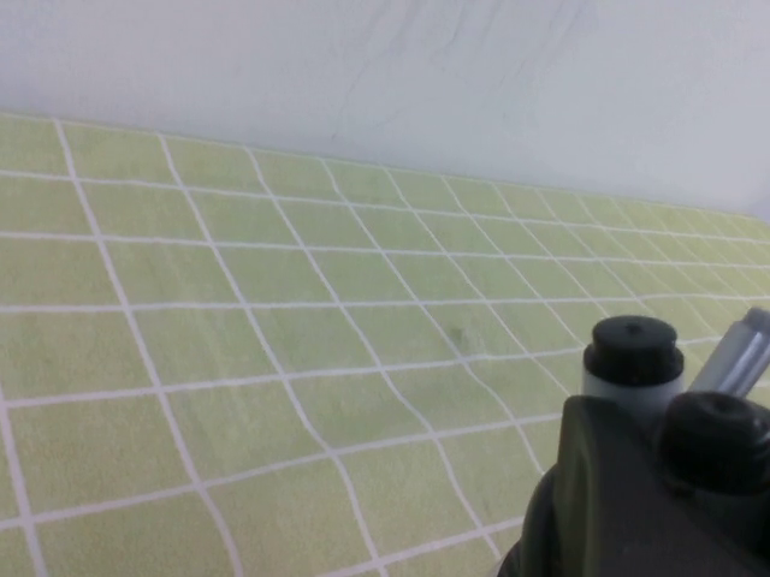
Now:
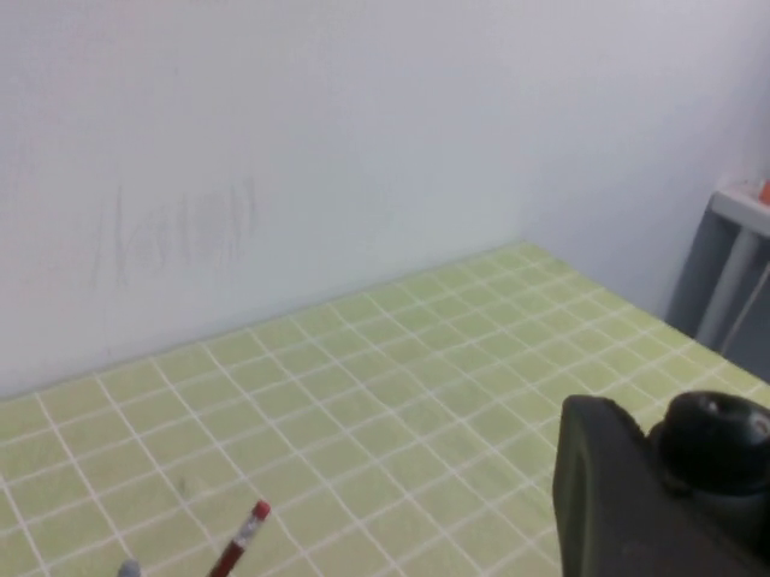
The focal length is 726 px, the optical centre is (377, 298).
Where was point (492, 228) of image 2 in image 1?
[744, 183]
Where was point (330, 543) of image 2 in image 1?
hidden
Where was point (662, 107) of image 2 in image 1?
out of view
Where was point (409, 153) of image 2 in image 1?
[744, 36]
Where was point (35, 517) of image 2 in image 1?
[261, 302]
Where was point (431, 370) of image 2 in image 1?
[710, 313]
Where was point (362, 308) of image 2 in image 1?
[609, 213]
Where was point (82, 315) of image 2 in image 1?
[336, 64]
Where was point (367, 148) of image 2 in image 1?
[717, 2]
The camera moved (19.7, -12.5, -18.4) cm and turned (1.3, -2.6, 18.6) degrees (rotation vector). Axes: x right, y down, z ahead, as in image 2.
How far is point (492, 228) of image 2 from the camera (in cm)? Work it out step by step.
In image 1: (744, 183)
Lens distortion: small
Without the rotation = (744, 183) rotated by (-1.3, 2.6, -18.6) degrees = (729, 79)
Shift in x = 729 - 492 = 237 px
Pixels from centre = 729 - 377 = 352 px
Depth = (focal length * move right - pixels from centre * move ahead) / shift = (726 * 19.7 - 352 * (-18.4)) / 237 = (14302.2 - (-6476.8)) / 237 = 20779 / 237 = 87.7 cm
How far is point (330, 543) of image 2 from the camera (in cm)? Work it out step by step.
In image 1: hidden, so can't triangulate
Estimated depth: about 50.4 cm
